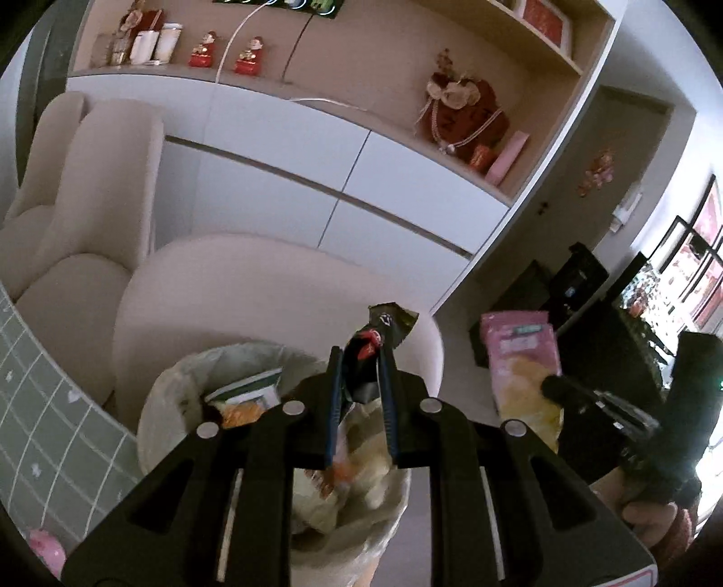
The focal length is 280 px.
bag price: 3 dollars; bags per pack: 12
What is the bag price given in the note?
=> The bag price given is 3 dollars.
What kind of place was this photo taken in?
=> It looks like a room in a home, with padded chairs, a table and built-in cabinets.
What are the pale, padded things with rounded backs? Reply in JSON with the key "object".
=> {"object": "chairs"}
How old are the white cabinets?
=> Can't tell from the photo.
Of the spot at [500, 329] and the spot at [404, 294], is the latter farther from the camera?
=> Yes
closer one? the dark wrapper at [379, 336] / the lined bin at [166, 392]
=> The dark wrapper
